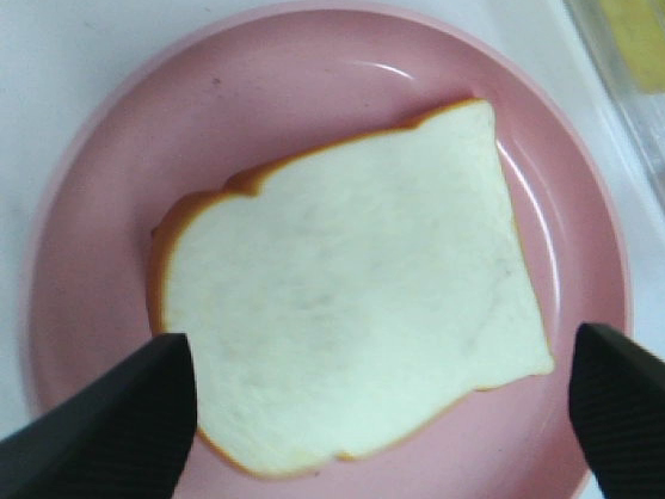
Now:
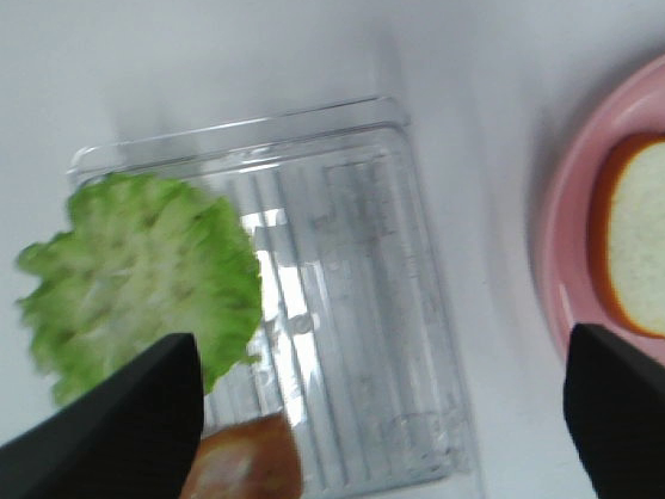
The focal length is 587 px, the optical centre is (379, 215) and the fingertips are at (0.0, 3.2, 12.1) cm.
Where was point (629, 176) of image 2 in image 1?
[180, 274]
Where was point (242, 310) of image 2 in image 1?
out of view
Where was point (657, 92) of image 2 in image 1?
[168, 136]
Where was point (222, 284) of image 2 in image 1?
out of view
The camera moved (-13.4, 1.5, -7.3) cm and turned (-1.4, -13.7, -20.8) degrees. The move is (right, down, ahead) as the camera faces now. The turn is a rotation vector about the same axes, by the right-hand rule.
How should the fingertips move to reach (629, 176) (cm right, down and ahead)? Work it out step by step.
Match in image 1: (180, 274)
Lens distortion: small
Corrected for the turn = (180, 274) rotated by (1.4, 13.7, 20.8) degrees = (320, 211)
Disparity in x = 320 - 629 = -309 px
Pixels from centre = 320 - 379 = -59 px
Depth = (focal length * move right - pixels from centre * move ahead) / disparity = (587 * (-13.4) - (-59) * (-7.3)) / (-309) = (-7865.8 - 430.7) / (-309) = -8296.5 / (-309) = 26.8 cm
Right of the camera ~ 11.3 cm
Down from the camera ~ -1.8 cm
Offset = (right, down, depth) - fingertips = (11.3, -1.8, 26.8) - (0.0, 3.2, 12.1) = (11.3, -5.0, 14.7) cm
Between the fingers? no
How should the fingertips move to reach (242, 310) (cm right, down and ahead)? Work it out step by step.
Match in image 1: out of view, so can't triangulate
Depth ~ 27.7 cm
Right of the camera = (x - centre x) * depth / focal length = (242 - 379) * 27.7 / 587 = -6.5 cm
Down from the camera = (y - centre y) * depth / focal length = (310 - 215) * 27.7 / 587 = 4.5 cm
Offset = (right, down, depth) - fingertips = (-6.5, 4.5, 27.7) - (0.0, 3.2, 12.1) = (-6.5, 1.3, 15.6) cm
Between the fingers? no
